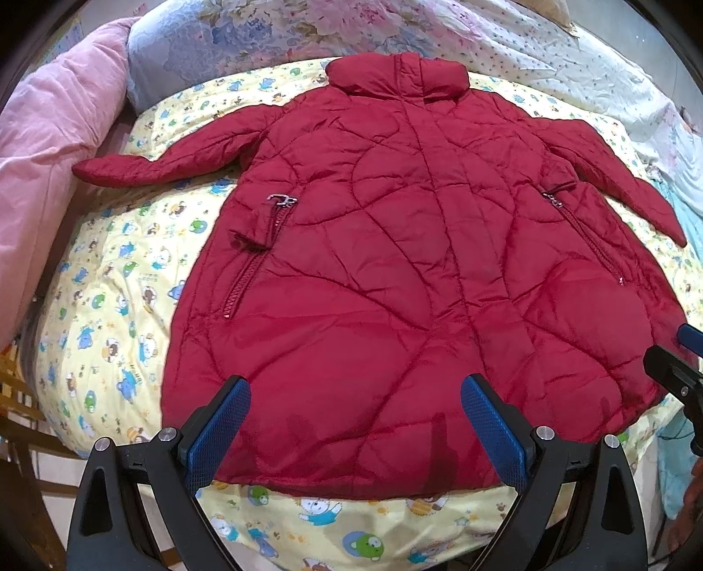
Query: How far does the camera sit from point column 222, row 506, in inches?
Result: Approximately 6.3 inches.
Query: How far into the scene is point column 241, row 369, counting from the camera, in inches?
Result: Approximately 7.2 inches.
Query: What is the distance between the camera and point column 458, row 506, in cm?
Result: Approximately 15.2 centimetres.
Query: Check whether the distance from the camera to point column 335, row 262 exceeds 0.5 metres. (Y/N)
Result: N.
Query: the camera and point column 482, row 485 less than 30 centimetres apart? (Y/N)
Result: Y.
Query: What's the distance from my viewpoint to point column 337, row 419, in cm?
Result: Approximately 15.7 centimetres.
